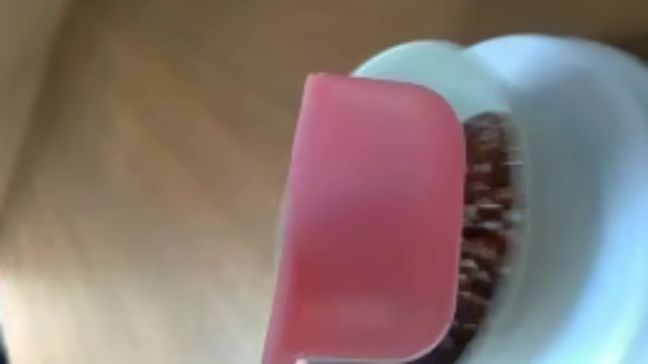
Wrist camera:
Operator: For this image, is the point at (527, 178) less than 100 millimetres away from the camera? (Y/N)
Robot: N
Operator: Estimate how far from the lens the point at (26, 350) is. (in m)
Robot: 0.825 metres
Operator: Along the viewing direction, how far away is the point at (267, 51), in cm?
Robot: 53.2 centimetres
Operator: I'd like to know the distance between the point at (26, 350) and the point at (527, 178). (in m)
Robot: 0.725 metres
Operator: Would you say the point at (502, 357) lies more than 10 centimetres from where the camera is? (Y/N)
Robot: Y
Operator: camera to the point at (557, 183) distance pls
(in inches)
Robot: 9.4 inches
